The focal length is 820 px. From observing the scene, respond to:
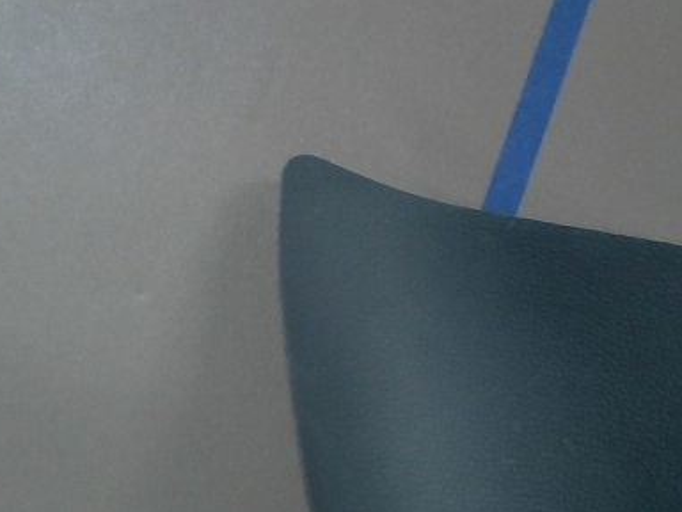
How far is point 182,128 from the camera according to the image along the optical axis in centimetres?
23.9

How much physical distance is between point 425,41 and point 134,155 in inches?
3.54

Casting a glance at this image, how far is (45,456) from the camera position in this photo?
0.23 metres

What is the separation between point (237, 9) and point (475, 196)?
88 mm

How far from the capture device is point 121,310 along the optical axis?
0.23 meters

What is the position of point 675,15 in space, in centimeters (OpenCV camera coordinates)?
(9.3, -6.7, 23.8)

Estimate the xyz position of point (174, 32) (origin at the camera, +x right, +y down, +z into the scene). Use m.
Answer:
(-0.049, -0.065, 0.241)

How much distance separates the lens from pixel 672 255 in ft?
0.75

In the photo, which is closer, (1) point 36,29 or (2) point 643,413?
(2) point 643,413

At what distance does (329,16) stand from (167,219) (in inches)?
2.94

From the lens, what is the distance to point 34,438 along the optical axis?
232 millimetres

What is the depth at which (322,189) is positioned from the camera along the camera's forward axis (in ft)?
0.77

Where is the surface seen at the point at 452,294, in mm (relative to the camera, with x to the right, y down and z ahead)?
(30, 10, 224)

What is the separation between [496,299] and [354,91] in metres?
0.07

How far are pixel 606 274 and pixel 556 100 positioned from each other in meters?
0.05

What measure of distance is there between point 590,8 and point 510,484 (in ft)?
0.44

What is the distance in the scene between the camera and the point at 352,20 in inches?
9.46

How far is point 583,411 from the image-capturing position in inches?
8.65

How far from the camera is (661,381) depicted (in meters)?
0.22
